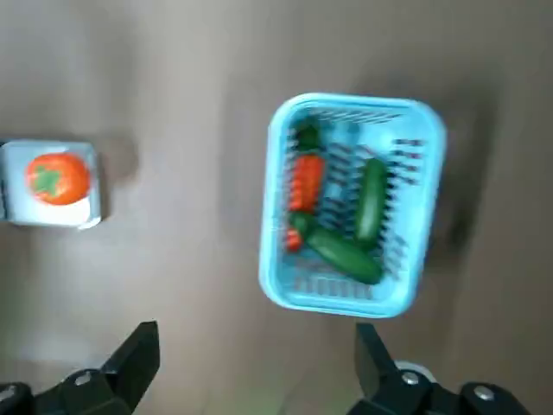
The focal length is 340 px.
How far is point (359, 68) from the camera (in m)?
0.514
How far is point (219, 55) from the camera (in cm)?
52.9
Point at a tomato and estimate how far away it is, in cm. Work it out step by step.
Pixel: (56, 176)
Edges: (57, 153), (57, 204)
Size in pixels = 204 - 153 = 51 px
Physical size ≈ 7.7 cm
Distance = focal length × physical size / size in pixels = 340 × 7.7 / 51 = 51.3 cm
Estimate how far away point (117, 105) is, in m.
0.562
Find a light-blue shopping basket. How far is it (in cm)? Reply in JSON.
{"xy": [400, 131], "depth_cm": 48.9}
